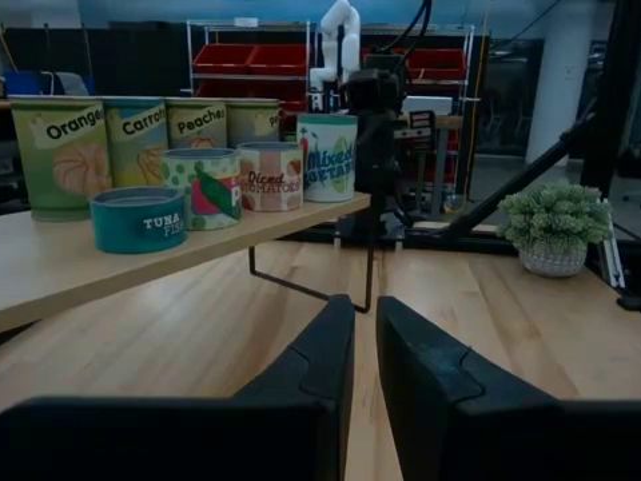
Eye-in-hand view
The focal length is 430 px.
Q1. If the image is covered over from the top downward, is the green can @ (x=60, y=132) hidden before the small blue-grey-topped can @ (x=138, y=213)?
A1. yes

Q2. Moving the small blue-grey-topped can @ (x=138, y=213) away from the photo's centre by pulling: which side is the puller on, left or right?
A2. left

